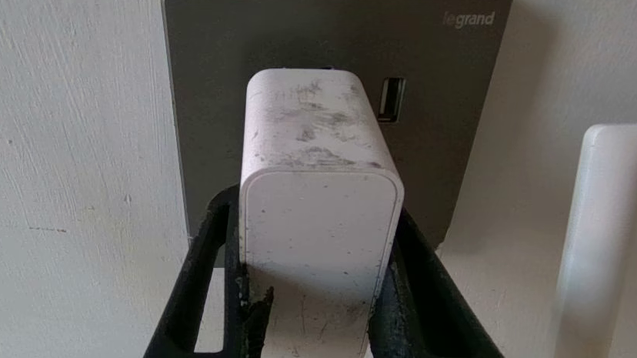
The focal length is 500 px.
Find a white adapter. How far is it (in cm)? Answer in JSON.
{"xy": [318, 219], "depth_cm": 9.4}
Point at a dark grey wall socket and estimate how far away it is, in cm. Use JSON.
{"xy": [230, 58], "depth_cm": 12.9}
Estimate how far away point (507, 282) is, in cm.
19.4
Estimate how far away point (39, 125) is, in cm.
15.0
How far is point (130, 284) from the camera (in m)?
0.186
